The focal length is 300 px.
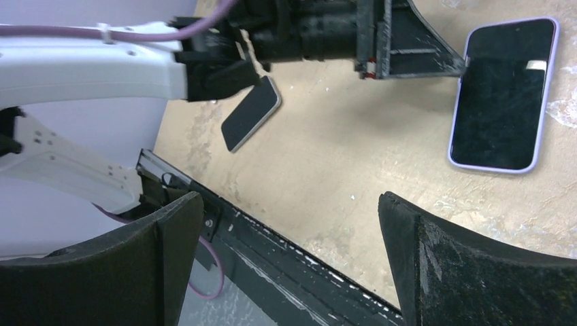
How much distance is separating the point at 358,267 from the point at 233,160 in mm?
297

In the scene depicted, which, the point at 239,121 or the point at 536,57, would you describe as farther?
the point at 239,121

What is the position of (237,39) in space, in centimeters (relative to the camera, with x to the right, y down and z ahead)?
(-5.4, -12.2, 27.7)

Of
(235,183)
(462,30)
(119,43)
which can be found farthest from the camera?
(235,183)

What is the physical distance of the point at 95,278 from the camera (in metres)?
0.068

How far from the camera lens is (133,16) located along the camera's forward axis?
0.665 metres

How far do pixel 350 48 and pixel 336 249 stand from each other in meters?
0.247

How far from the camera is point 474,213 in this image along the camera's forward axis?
297 millimetres

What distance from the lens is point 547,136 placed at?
0.883 ft

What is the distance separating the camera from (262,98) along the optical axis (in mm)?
507

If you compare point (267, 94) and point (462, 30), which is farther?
point (267, 94)

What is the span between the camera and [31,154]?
318 millimetres

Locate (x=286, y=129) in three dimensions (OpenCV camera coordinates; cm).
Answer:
(-1.3, -6.2, 47.5)

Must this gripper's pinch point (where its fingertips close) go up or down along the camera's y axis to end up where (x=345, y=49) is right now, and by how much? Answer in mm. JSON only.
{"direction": "up", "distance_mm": 129}

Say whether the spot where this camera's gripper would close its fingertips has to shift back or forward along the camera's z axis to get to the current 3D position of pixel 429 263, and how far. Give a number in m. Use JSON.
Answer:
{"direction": "back", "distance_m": 0.055}

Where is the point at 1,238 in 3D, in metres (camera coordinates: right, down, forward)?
(-0.623, 0.151, 0.623)

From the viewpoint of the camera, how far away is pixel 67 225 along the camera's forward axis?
0.705 metres

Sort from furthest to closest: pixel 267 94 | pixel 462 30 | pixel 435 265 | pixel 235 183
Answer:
pixel 235 183
pixel 267 94
pixel 462 30
pixel 435 265

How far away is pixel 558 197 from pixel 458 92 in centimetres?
13.4

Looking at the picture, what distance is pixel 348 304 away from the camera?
364mm

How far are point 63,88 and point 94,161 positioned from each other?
17.2cm

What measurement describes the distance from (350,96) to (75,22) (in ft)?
1.953

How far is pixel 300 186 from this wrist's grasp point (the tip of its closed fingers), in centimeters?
29.3

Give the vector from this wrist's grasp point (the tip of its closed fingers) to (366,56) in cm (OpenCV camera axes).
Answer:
(6.8, -11.8, 12.0)

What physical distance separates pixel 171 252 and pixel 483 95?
1.044ft

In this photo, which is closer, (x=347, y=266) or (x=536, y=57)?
(x=536, y=57)

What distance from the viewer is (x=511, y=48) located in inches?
11.22
